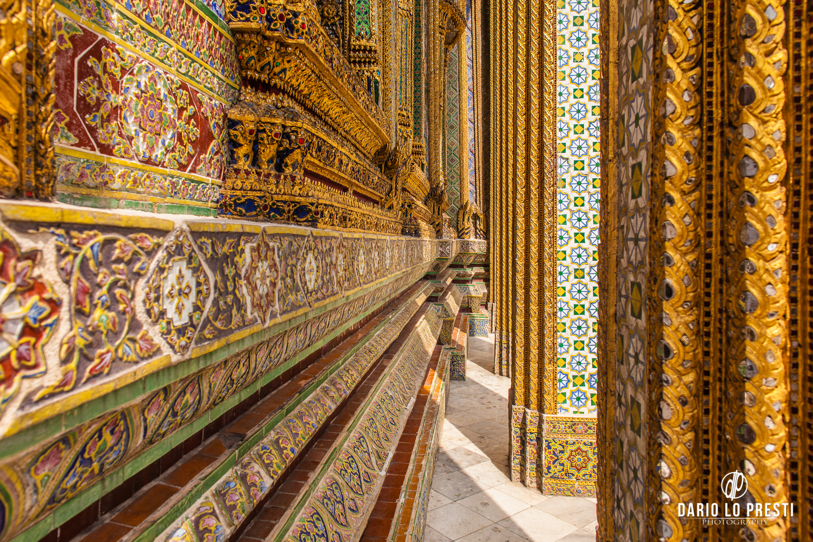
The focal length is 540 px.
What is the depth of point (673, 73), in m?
1.60
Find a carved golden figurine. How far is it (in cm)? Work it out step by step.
Position in the image: (242, 144)
Endpoints: (241, 168), (243, 122)
Span in pixels = √((243 - 241)² + (168 - 122)²) = 46 px
Actual span ≈ 21.0 cm
Distance = focal length · actual span / span in pixels = 540 · 21.0 / 46 = 246.5 cm
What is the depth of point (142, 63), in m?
1.83
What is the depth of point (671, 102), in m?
1.60
